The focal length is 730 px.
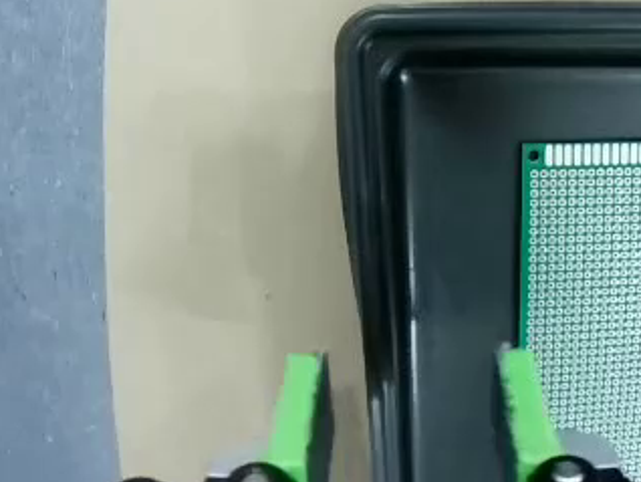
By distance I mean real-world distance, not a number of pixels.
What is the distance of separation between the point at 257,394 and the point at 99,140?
37.94 inches

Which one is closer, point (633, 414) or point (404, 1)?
point (404, 1)

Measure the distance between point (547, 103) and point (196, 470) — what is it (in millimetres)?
146

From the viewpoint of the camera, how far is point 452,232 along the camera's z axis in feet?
0.60

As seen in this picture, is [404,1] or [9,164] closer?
[404,1]

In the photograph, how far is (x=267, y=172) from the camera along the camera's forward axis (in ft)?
0.61

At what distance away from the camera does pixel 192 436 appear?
20.9 cm

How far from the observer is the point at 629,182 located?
0.18 m

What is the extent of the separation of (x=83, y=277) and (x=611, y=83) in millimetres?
1092

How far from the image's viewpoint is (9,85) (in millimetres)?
1077

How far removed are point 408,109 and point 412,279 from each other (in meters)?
0.04

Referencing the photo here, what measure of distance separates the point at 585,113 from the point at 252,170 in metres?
0.09

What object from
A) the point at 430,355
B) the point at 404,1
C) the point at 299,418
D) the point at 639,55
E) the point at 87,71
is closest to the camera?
the point at 299,418

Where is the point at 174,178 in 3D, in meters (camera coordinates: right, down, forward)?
(-0.039, -0.016, 0.189)

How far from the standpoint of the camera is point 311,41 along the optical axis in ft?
0.58

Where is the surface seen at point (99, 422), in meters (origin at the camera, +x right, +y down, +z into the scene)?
(-0.394, 0.324, 1.229)

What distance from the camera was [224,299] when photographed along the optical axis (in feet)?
0.65

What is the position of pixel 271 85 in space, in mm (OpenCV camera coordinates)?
(-13, -39, 181)

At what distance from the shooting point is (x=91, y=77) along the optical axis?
1.06 m

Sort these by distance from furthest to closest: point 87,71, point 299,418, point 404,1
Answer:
point 87,71, point 404,1, point 299,418

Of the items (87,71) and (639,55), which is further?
(87,71)

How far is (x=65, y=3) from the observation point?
3.395 ft

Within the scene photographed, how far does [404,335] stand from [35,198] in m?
1.07
